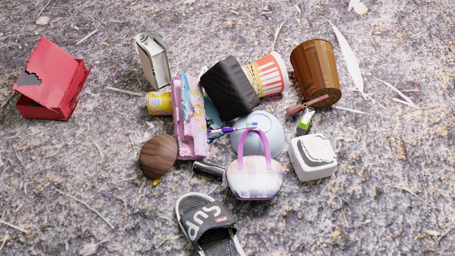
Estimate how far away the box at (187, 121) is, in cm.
84.9
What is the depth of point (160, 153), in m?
0.80
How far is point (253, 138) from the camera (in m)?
0.83
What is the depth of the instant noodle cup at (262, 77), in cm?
95.8
